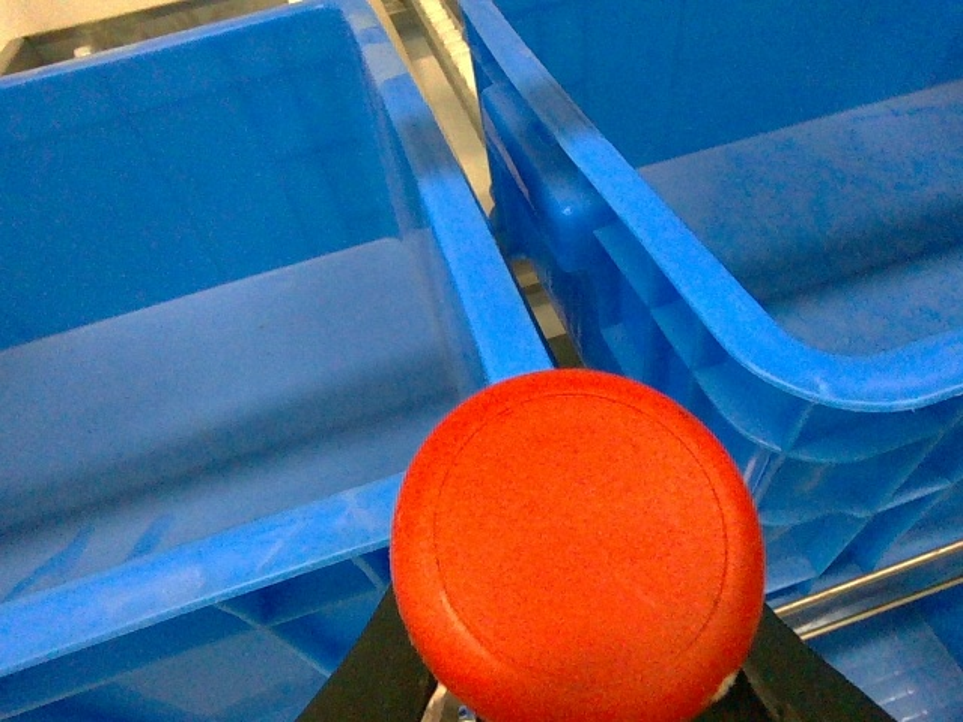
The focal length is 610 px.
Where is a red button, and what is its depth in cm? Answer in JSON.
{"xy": [581, 549], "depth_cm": 6.0}
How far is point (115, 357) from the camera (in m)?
0.41
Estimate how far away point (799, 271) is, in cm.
38.0
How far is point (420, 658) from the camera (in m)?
0.07
